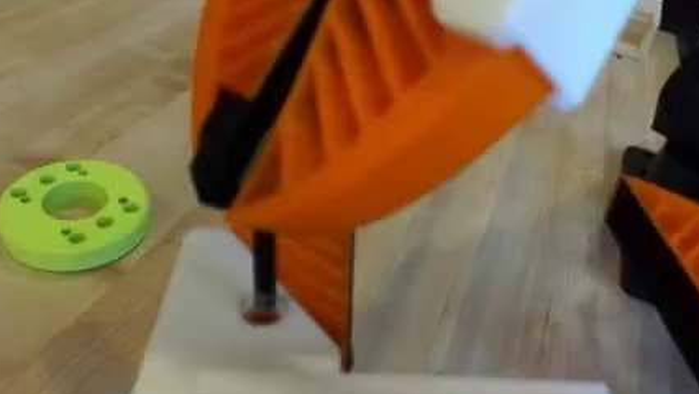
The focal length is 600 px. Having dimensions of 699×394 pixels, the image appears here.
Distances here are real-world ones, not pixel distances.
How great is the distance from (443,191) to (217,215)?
0.588 ft

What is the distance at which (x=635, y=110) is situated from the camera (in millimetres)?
642

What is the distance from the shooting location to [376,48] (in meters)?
0.12

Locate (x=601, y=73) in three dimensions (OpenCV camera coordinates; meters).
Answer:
(0.299, -0.147, 0.708)

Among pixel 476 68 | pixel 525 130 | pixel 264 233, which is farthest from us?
pixel 525 130

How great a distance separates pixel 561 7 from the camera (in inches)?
3.96

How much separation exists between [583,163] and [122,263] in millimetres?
398

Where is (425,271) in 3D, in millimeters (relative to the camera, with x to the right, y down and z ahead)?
(51, 50, 404)

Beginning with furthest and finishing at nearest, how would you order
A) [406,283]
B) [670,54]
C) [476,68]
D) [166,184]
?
1. [670,54]
2. [166,184]
3. [406,283]
4. [476,68]

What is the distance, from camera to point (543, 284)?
1.354 feet

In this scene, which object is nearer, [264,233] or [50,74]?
[264,233]

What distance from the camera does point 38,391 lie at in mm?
295

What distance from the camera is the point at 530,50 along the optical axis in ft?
0.33

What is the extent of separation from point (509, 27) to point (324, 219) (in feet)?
0.18

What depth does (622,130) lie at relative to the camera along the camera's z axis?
60.4cm

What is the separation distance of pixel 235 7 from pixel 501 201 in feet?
1.19

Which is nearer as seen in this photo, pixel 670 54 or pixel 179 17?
pixel 179 17

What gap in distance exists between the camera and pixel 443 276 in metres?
0.40

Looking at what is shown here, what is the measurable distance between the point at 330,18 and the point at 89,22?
1.834 ft

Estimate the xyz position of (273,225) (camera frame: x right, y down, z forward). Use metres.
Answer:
(-0.017, 0.006, 0.132)

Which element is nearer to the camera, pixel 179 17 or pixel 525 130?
pixel 525 130

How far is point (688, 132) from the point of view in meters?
0.41

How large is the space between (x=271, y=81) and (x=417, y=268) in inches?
11.12
